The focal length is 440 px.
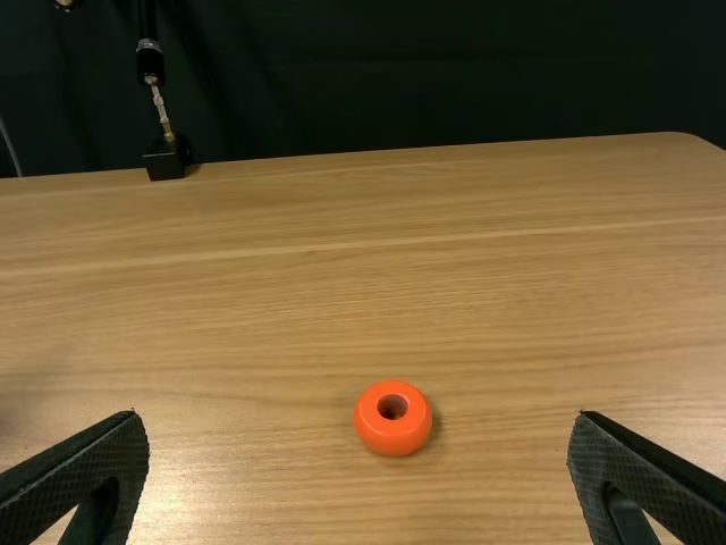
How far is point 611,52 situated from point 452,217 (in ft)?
1.339

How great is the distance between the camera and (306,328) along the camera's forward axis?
12.94 inches

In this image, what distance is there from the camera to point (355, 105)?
2.225 feet

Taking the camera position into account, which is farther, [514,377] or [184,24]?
[184,24]

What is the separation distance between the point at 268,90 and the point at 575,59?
453 millimetres

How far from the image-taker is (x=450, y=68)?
64.1 centimetres

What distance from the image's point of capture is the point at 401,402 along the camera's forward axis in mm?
251

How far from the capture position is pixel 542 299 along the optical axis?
0.339 m

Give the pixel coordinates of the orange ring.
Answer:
[394, 419]

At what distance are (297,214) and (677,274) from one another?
1.149 feet

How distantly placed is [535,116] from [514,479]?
598 mm

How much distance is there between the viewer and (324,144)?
2.350ft

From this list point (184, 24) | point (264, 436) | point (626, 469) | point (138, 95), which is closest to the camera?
point (626, 469)

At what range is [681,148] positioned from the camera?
549 millimetres

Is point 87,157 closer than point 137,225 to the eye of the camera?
No

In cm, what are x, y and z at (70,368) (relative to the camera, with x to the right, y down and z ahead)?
(-20.3, 6.7, 31.0)

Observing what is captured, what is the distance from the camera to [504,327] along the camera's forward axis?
0.317 m

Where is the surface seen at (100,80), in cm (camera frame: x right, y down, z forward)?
(-38.7, -29.5, 66.0)
